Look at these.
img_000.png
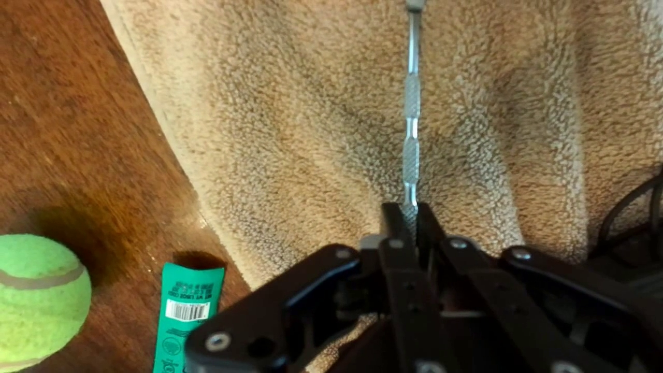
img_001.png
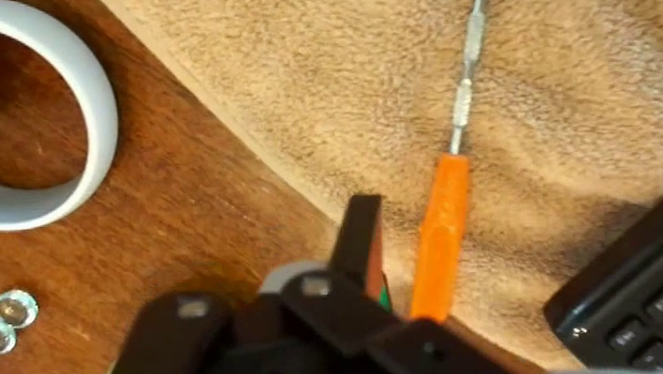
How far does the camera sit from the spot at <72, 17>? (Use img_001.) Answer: 29.3cm.
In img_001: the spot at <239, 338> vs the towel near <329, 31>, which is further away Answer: The towel near <329, 31>.
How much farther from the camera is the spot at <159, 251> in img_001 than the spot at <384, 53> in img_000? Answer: 16.4cm.
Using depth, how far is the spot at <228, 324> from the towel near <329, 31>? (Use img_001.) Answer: 18.4cm.
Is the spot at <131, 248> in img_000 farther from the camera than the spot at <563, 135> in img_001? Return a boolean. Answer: False
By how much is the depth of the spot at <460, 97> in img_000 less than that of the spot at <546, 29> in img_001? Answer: 8.8cm.
